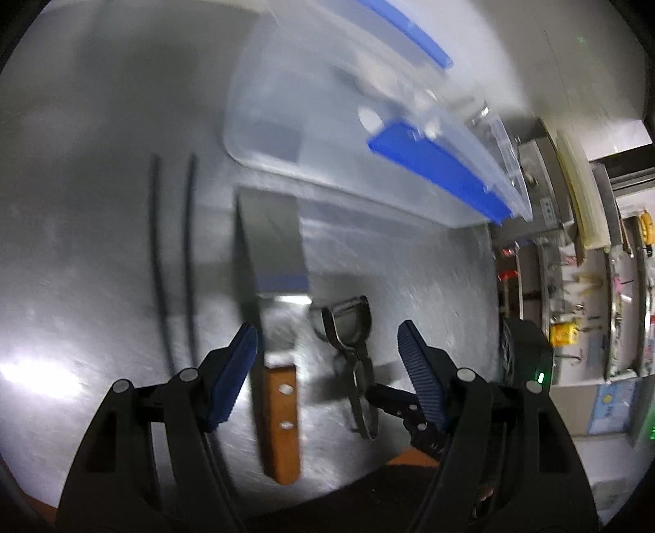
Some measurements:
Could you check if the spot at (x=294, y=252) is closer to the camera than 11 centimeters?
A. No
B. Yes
A. No

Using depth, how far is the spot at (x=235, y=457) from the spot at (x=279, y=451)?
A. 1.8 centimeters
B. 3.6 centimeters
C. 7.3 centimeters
B. 3.6 centimeters

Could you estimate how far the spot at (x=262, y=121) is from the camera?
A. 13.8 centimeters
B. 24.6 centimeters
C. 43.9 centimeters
A. 13.8 centimeters

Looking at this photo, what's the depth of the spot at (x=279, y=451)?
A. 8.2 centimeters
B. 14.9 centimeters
B. 14.9 centimeters

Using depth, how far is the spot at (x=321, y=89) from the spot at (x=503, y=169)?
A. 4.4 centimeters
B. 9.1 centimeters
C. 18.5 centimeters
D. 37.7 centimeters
D. 37.7 centimeters

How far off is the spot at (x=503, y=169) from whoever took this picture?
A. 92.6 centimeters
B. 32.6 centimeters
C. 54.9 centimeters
B. 32.6 centimeters

